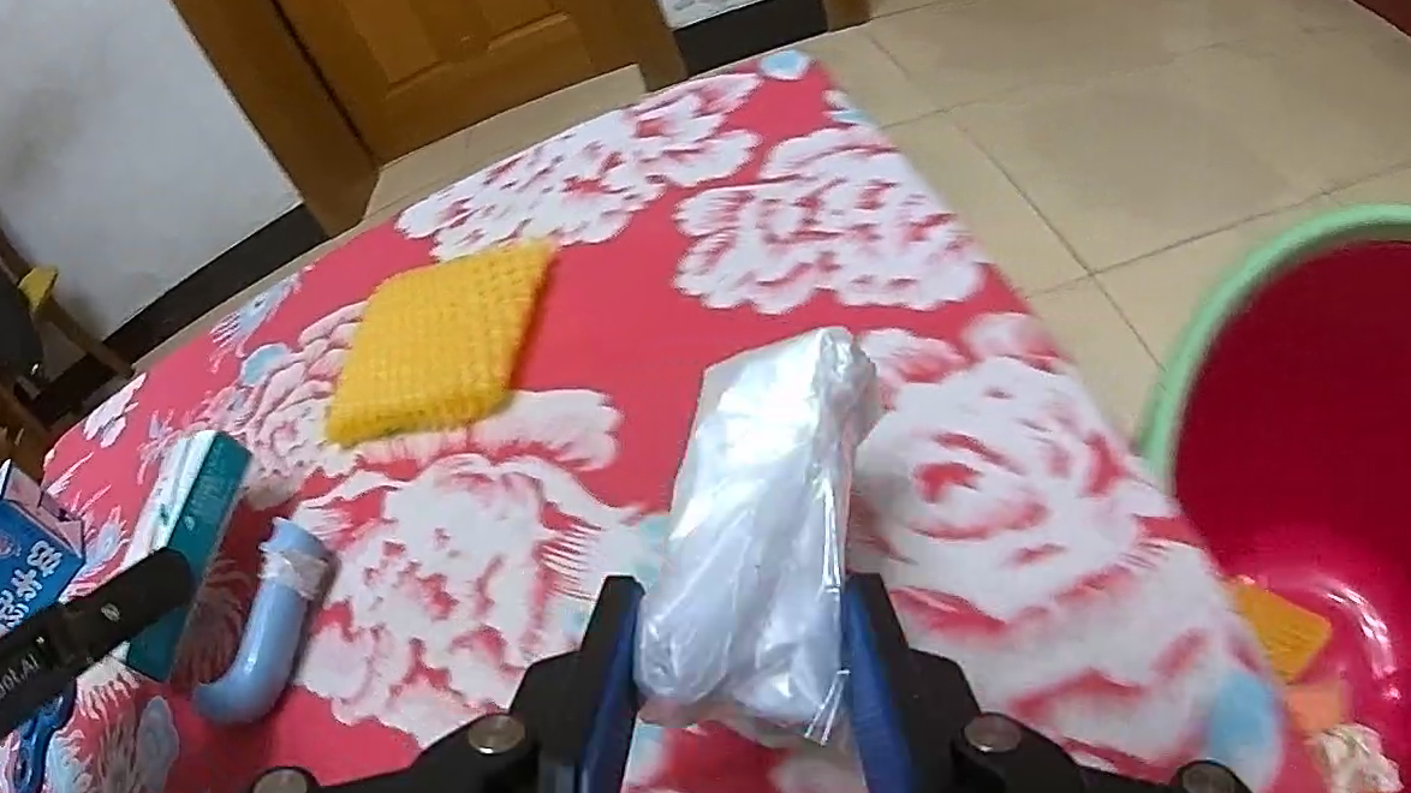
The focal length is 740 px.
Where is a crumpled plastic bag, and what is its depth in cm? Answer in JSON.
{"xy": [767, 525], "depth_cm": 11.5}
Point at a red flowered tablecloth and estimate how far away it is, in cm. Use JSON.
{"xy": [833, 201], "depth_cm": 25.0}
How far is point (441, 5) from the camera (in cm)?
151.4
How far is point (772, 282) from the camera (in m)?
0.232
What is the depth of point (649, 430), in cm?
20.8
